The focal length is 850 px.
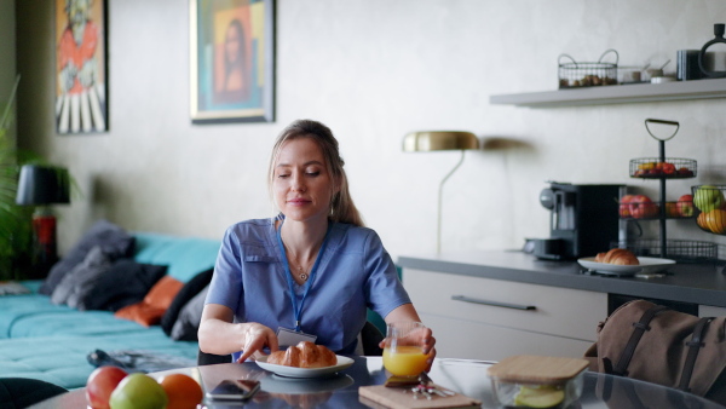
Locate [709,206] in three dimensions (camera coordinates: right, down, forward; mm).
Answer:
(1054, 6, 2584)

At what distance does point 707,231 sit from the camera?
8.57ft

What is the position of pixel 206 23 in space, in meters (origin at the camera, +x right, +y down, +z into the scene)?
(-0.92, -1.07, 5.01)

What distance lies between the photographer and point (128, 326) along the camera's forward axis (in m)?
4.11

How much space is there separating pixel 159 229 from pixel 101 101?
116 centimetres

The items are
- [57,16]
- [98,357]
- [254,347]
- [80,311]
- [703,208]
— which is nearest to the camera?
[254,347]

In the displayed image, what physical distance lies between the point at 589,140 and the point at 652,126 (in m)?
0.25

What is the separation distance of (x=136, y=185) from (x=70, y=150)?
3.31ft

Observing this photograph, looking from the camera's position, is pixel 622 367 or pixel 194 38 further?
pixel 194 38

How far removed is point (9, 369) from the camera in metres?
3.18

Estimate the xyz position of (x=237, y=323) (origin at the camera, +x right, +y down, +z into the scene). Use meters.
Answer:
(-0.29, 0.27, 1.96)

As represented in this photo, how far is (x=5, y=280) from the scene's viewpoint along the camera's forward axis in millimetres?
6090

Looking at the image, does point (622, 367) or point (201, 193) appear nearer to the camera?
point (622, 367)

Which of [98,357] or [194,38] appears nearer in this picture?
[98,357]

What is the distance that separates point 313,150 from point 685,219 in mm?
1472

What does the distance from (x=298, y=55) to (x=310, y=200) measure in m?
2.49

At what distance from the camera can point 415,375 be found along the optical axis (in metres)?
1.56

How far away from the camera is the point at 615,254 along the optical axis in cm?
255

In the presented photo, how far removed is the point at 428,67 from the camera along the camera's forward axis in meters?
3.70

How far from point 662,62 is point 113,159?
13.6 ft

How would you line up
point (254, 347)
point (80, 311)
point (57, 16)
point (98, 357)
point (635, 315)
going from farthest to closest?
1. point (57, 16)
2. point (80, 311)
3. point (98, 357)
4. point (635, 315)
5. point (254, 347)

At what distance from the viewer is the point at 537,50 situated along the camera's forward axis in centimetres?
328

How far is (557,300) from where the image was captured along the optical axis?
8.46 feet
